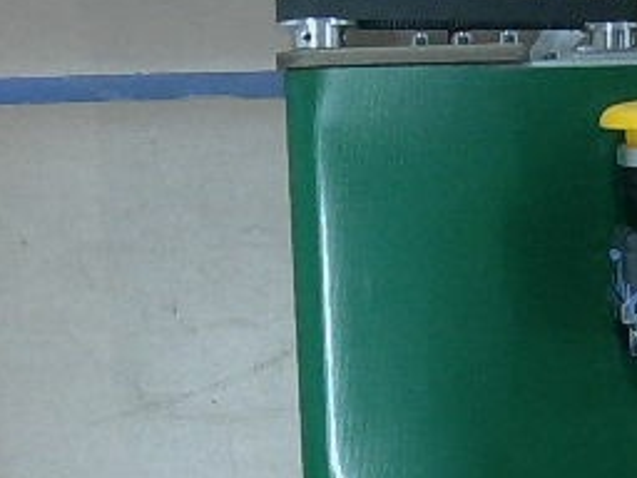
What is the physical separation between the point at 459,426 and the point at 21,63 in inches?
8.65

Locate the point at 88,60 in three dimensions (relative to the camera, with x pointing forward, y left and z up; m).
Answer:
(0.458, 0.086, 0.067)

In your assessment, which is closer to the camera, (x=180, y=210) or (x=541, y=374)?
(x=541, y=374)

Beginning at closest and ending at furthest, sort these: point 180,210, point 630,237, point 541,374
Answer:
point 630,237
point 541,374
point 180,210

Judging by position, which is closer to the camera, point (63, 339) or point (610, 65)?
point (610, 65)

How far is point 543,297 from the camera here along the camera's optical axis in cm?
37.5

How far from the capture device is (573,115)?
0.369 metres

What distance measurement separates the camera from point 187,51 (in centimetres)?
45.3

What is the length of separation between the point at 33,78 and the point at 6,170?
37 millimetres

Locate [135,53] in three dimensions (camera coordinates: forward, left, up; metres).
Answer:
(0.456, 0.068, 0.070)

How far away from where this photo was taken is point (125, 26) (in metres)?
0.455

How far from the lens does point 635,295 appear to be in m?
0.350

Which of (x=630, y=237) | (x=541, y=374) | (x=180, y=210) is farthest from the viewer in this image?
(x=180, y=210)

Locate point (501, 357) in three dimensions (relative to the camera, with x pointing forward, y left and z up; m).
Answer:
(0.377, -0.060, -0.039)

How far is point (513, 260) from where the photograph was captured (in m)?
0.375

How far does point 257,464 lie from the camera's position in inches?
18.21

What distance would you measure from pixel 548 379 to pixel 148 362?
16.9cm

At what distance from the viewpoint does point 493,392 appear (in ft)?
1.238

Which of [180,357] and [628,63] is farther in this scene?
[180,357]

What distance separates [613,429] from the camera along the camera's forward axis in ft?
1.225

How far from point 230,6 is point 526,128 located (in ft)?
0.450

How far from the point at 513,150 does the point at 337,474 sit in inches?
4.81

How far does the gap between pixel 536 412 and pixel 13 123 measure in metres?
0.230
